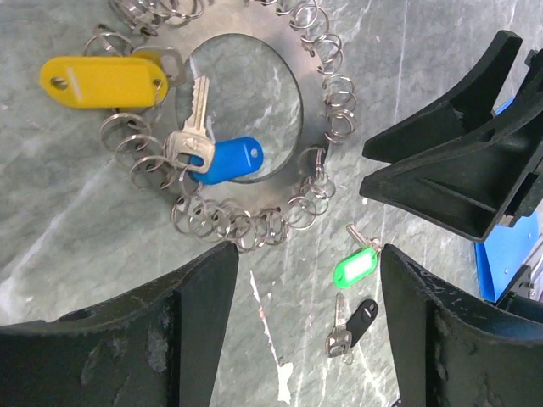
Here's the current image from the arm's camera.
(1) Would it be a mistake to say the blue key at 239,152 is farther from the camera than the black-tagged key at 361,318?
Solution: yes
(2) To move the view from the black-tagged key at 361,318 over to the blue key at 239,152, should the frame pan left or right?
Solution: left
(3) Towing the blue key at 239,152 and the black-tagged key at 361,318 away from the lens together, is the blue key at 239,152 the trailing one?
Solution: yes
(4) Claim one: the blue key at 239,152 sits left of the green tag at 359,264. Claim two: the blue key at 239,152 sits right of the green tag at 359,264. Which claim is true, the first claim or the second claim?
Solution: the first claim
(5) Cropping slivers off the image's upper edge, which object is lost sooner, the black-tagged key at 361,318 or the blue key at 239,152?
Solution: the blue key
